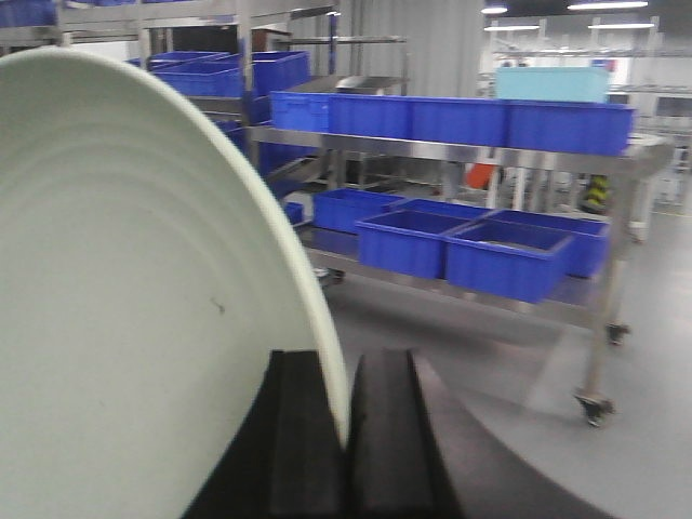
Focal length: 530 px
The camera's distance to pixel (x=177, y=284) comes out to 149 mm.
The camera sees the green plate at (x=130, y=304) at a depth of 157 mm.
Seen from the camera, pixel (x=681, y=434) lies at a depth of 1795 mm.
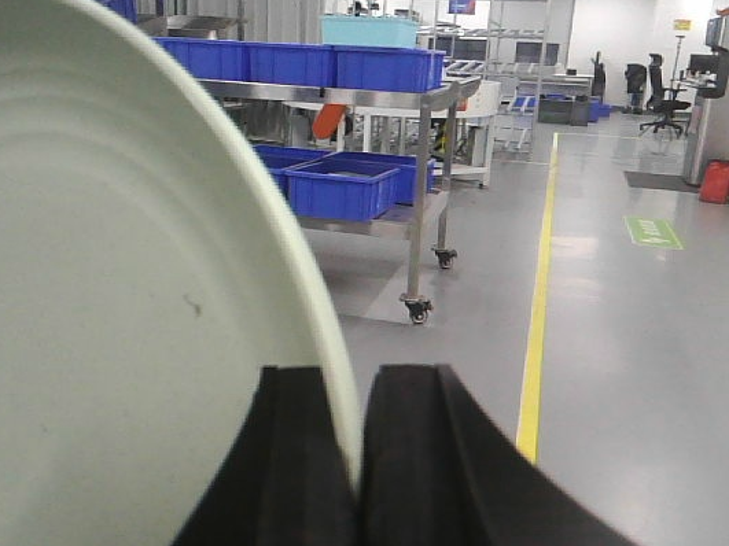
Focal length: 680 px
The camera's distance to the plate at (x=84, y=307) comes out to 151 mm.
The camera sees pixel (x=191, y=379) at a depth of 142 mm.
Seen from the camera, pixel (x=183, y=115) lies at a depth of 128 mm.
